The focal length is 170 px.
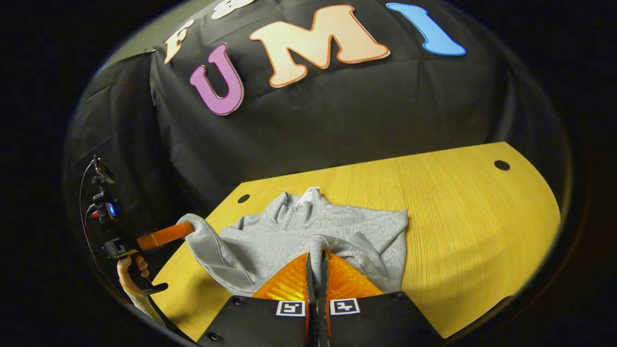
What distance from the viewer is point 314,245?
0.449 feet

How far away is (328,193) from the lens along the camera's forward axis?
478 mm

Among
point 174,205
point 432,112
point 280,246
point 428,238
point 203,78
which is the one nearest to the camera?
point 428,238

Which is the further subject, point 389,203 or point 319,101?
point 319,101

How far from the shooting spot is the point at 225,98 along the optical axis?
0.54 metres

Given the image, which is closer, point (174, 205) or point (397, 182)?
point (397, 182)

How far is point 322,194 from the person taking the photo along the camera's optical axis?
48.7 centimetres

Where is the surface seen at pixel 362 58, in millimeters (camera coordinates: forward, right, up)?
(356, 146, 369)

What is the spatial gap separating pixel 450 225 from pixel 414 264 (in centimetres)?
11.1

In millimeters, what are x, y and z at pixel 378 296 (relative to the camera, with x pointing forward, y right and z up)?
(58, 34, -70)

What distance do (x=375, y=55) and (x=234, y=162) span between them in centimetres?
73.0

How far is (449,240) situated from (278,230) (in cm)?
36.0

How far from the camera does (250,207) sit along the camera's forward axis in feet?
1.86

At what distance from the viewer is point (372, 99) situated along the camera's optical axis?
0.43 metres

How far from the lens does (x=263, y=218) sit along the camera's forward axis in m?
0.44

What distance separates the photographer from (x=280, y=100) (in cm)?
50.2

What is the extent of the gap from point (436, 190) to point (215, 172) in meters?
0.94
